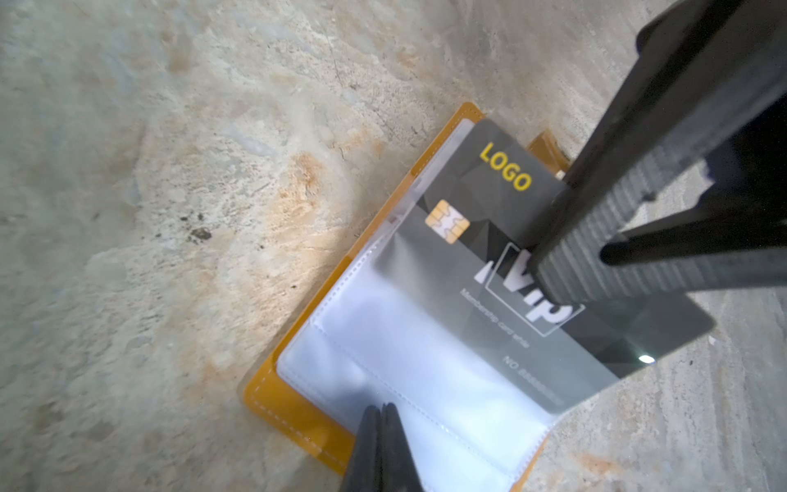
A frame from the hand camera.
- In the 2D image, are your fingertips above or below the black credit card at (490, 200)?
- below
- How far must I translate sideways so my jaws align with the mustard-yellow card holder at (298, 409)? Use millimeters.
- 26 mm to the left
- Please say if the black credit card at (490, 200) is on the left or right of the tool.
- right
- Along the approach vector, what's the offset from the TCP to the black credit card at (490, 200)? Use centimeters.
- 1.3 cm
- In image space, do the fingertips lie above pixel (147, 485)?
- yes
